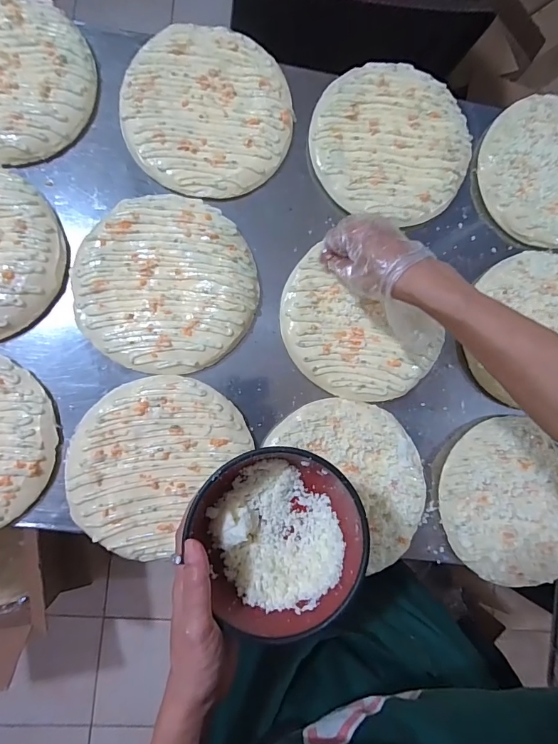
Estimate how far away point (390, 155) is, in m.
0.49
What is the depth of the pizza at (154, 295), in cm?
46.4
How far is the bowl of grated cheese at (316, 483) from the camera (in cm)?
34.0
